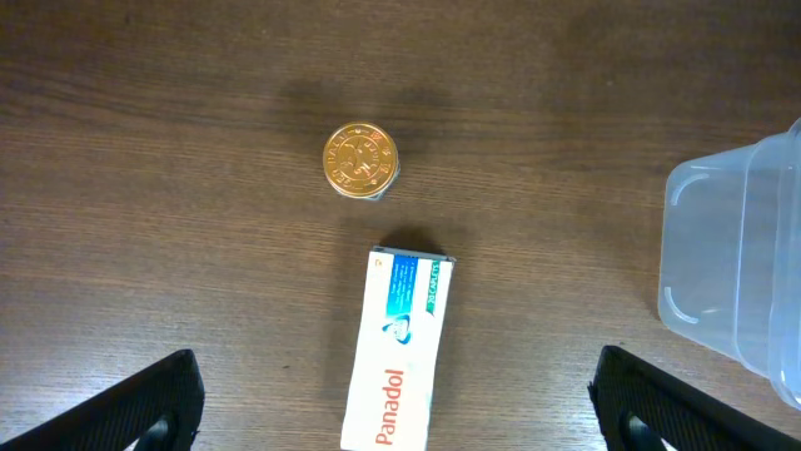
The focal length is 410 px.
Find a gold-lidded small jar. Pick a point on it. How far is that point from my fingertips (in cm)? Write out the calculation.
Where the fingertips would meet: pixel (398, 370), depth: about 9.5 cm
Gold-lidded small jar: pixel (359, 154), depth: about 21.3 cm
Forward = object depth - fingertip depth = 21.3 - 9.5 = 11.8 cm
Right of the fingertips: about -2.1 cm
Down from the fingertips: about -7.1 cm
Total distance = sqrt(forward^2 + right^2 + down^2) = sqrt(11.8^2 + (-2.1)^2 + (-7.1)^2) = 13.9 cm
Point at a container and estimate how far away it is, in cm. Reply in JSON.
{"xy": [730, 273], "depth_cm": 19.6}
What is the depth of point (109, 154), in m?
0.259
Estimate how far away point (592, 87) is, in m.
0.268
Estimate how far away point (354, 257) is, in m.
0.264
